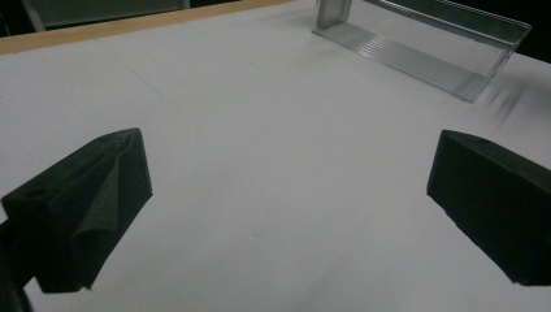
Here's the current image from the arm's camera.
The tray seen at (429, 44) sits 37.1 centimetres from the camera.
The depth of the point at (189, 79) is 30.5 centimetres.
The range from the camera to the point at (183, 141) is 23.6 centimetres.
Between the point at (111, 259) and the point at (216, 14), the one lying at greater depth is the point at (216, 14).
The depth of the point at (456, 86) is 35.7 centimetres.
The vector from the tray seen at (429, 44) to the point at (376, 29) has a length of 7.3 centimetres.
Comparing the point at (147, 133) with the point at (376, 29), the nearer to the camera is the point at (147, 133).
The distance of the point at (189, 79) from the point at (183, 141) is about 10.0 centimetres.
